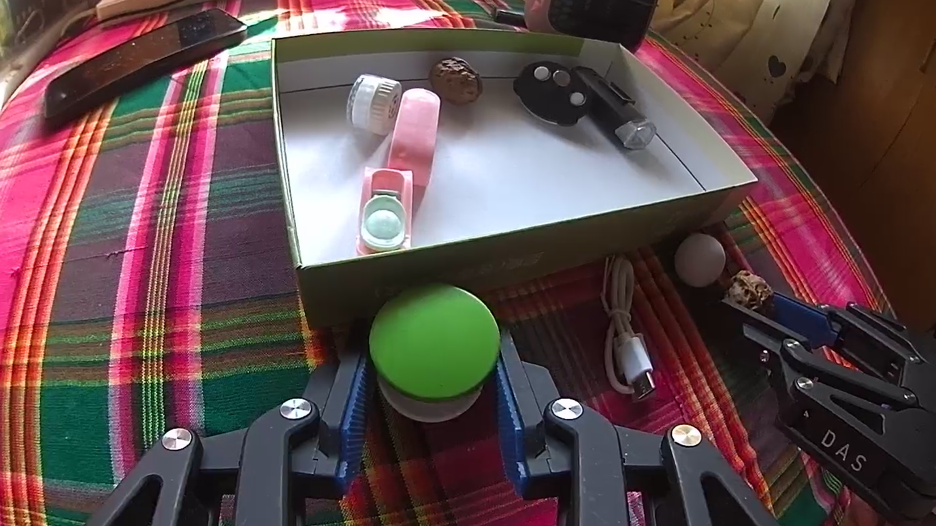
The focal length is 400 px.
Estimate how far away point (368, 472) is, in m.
0.102
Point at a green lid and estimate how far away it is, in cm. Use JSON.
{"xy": [434, 342], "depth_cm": 10.0}
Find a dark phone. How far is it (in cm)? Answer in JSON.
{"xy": [149, 63], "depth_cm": 20.1}
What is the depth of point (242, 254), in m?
0.141
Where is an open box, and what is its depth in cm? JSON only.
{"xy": [495, 252], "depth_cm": 12.1}
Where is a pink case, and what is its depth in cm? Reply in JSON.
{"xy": [413, 132], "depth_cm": 16.2}
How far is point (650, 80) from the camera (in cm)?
23.4
